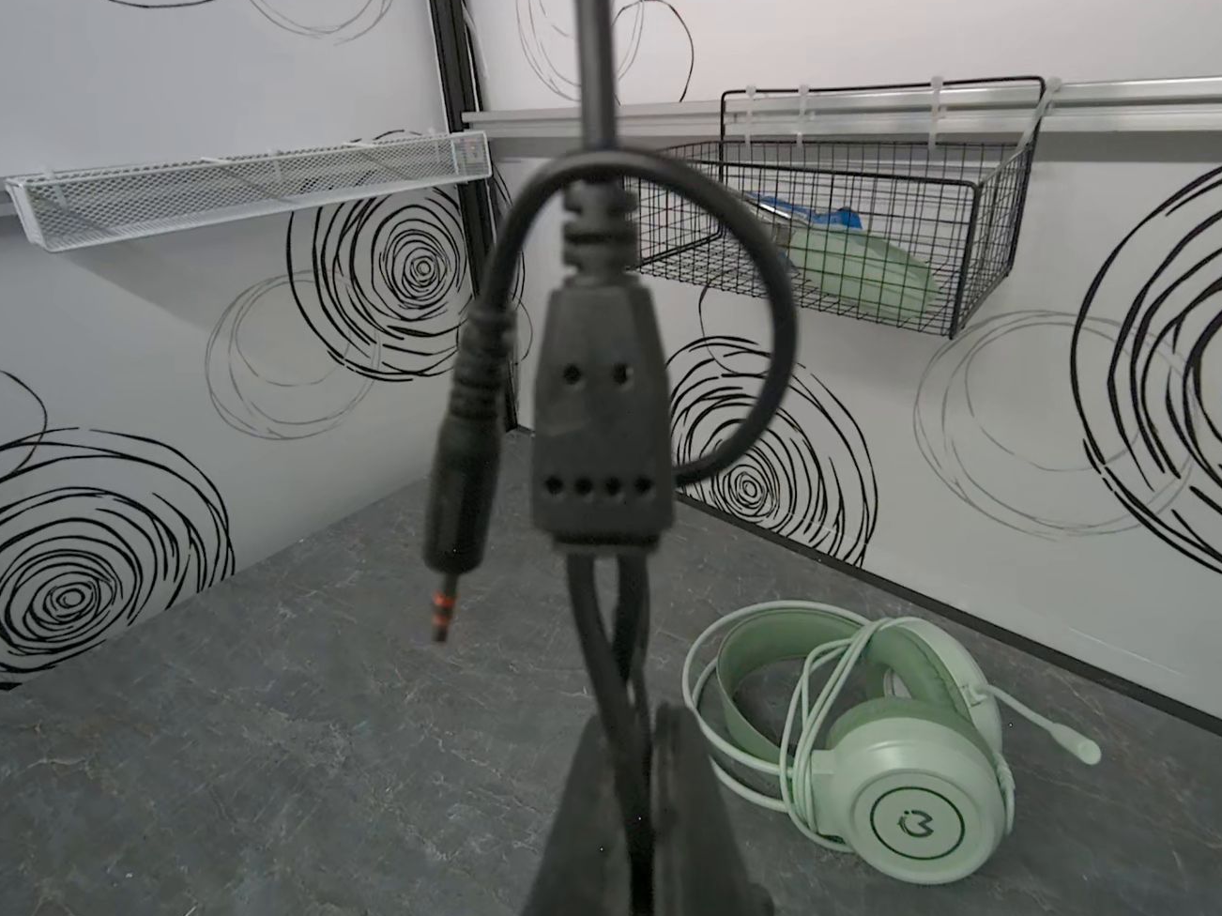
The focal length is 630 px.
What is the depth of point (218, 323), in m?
0.693
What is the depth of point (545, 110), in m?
0.744
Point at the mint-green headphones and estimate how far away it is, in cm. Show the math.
Location: (896, 794)
Edge pixels: (800, 829), (947, 633)
Apparent size = √((947 − 800)² + (829 − 633)²) = 245 px
Real size ≈ 15.4 cm
Distance = focal length × real size ÷ apparent size = 630 × 15.4 ÷ 245 = 39.6 cm
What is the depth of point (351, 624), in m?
0.612
